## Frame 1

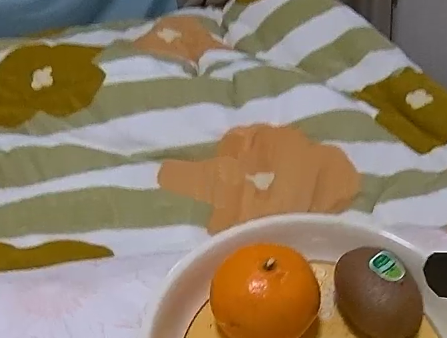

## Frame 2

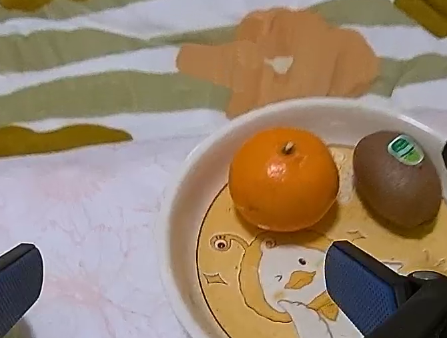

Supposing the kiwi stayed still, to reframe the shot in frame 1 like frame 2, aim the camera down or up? down
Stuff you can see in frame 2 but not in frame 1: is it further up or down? down
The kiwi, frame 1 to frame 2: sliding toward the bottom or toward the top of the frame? toward the top
